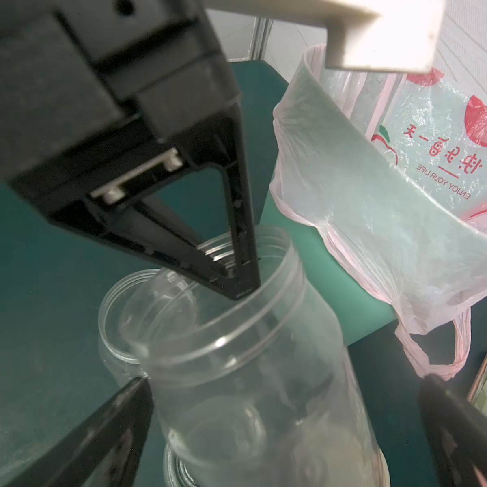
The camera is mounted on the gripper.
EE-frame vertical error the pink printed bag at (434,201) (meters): 0.038 up
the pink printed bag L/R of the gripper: right
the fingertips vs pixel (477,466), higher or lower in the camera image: higher
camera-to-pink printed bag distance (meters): 0.146
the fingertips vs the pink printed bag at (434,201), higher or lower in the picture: lower
